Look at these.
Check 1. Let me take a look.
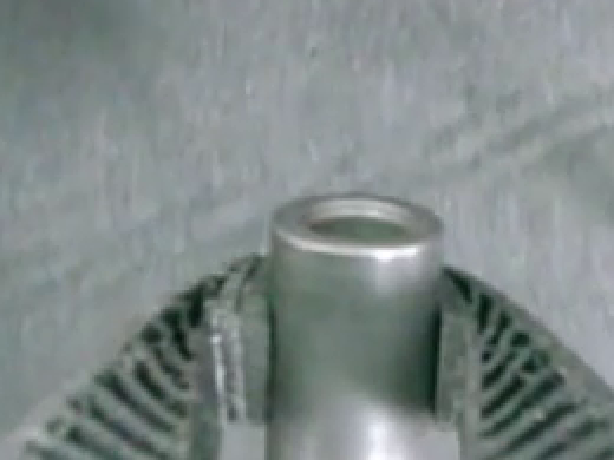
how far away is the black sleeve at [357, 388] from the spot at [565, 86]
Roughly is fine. 0.09 metres
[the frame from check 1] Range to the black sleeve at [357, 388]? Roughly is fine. 0.12 metres
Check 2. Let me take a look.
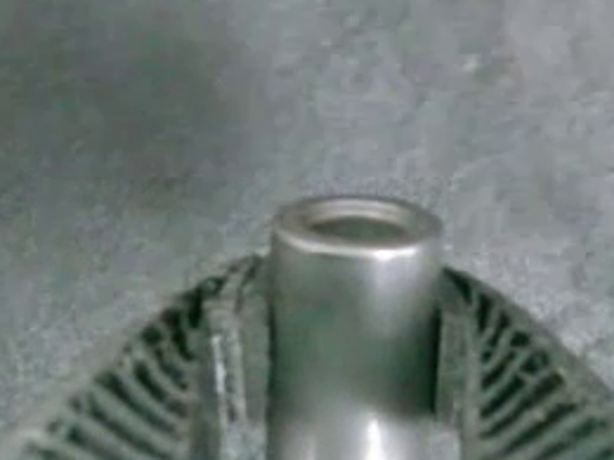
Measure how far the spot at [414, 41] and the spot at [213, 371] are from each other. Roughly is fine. 0.07 metres
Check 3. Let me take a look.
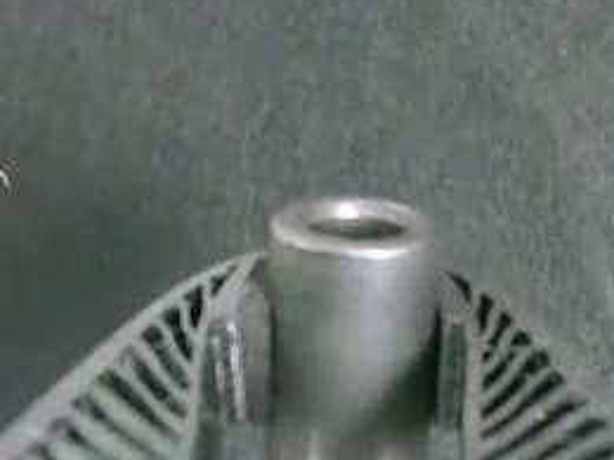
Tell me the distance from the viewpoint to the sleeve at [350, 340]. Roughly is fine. 0.12 metres
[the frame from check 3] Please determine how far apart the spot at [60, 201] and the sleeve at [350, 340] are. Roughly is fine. 0.18 metres
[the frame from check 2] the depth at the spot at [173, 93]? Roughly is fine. 0.17 metres
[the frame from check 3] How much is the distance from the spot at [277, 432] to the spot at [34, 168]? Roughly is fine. 0.18 metres
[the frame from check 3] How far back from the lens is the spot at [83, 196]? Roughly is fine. 0.28 metres
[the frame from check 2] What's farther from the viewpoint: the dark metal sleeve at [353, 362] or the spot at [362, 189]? the spot at [362, 189]
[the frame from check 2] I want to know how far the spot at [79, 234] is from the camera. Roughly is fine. 0.18 metres
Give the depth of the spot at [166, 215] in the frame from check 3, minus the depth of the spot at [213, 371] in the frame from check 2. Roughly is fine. 0.16 metres
